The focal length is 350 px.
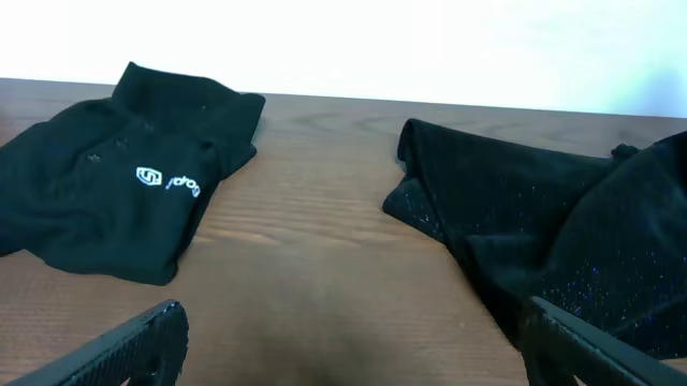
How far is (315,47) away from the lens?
0.559 metres

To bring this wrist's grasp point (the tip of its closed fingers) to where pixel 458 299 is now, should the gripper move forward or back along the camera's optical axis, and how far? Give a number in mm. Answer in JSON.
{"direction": "forward", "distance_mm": 197}

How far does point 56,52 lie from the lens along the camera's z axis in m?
0.540

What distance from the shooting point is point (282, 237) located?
33.2 cm

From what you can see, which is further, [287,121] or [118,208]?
[287,121]

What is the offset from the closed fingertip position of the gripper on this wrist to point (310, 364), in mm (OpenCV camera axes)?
(-24, 84, 144)

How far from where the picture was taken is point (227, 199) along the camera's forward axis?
1.205 feet

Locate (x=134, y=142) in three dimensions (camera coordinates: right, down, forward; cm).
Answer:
(-22.6, -5.5, 36.9)

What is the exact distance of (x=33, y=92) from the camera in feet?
1.738

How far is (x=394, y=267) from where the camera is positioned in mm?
314

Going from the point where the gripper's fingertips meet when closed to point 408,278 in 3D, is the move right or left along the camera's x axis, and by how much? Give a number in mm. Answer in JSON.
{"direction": "right", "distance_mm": 55}

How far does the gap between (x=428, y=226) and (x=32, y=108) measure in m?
0.568

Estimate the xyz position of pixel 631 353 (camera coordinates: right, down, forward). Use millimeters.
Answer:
(52, 29, 63)

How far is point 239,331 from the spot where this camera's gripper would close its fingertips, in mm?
188

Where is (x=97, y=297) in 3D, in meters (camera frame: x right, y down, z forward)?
(-0.192, 0.080, 0.265)

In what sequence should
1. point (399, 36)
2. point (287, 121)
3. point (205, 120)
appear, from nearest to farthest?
point (205, 120)
point (287, 121)
point (399, 36)

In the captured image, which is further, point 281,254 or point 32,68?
point 32,68

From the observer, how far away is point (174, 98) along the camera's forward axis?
1.489 ft

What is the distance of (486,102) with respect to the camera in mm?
635

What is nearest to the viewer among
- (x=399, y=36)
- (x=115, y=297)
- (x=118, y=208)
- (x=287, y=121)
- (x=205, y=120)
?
(x=115, y=297)

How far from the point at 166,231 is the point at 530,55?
2.018 feet

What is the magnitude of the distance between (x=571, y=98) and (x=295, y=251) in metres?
0.611

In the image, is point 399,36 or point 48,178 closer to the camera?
point 48,178

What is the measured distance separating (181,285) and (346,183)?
20.3 centimetres

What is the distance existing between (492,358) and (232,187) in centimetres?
29.7

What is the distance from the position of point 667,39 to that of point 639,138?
7.36 inches

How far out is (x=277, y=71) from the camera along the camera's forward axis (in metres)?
0.577
